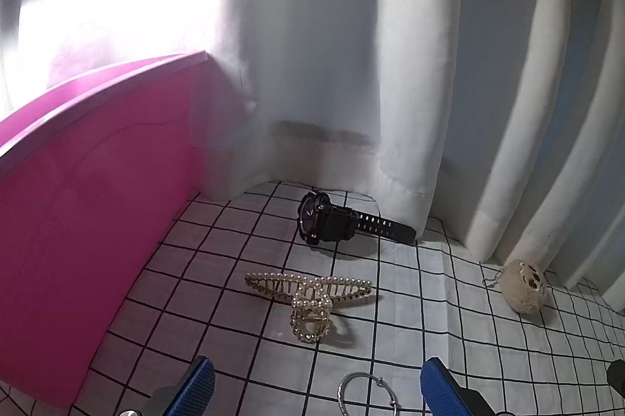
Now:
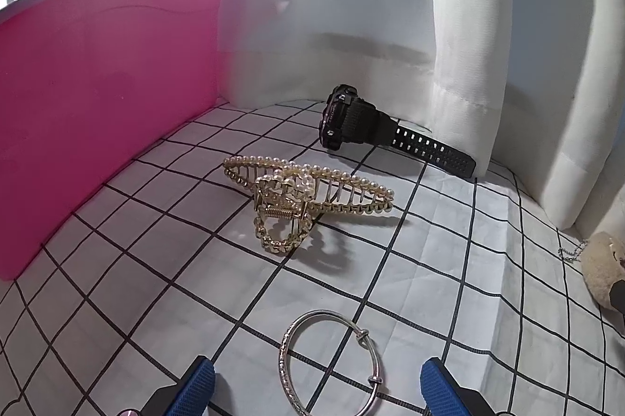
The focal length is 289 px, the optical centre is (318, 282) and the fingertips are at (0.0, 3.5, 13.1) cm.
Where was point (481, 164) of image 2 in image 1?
[419, 231]
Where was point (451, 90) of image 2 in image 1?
[397, 182]
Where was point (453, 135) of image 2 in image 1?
[398, 214]
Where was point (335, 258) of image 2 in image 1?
[346, 336]
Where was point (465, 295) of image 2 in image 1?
[426, 338]
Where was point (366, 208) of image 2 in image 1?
[354, 295]
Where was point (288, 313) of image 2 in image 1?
[333, 379]
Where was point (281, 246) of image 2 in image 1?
[313, 337]
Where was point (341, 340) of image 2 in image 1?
[368, 386]
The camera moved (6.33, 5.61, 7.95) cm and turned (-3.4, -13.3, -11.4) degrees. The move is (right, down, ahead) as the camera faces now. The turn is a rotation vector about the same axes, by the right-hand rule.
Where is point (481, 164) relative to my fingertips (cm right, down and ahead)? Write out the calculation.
Same point in image 1: (419, 231)
Lens distortion: too large to triangulate
Estimated depth ≈ 21.1 cm
Right of the camera ≈ 14.5 cm
Down from the camera ≈ -10.4 cm
From the fingertips = (right, down, depth) - fingertips = (14.5, -10.4, 21.1) - (0.0, 3.5, 13.1) = (14.5, -13.9, 8.0) cm
Would closing now pinch that exact spot? no
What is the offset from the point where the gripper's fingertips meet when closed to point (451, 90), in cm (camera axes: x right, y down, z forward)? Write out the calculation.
Same point in image 1: (397, 182)
Lens distortion: too large to triangulate
Estimated depth ≈ 17.9 cm
Right of the camera ≈ 10.9 cm
Down from the camera ≈ -15.7 cm
From the fingertips = (right, down, depth) - fingertips = (10.9, -15.7, 17.9) - (0.0, 3.5, 13.1) = (10.9, -19.2, 4.8) cm
Would closing now pinch that exact spot? no
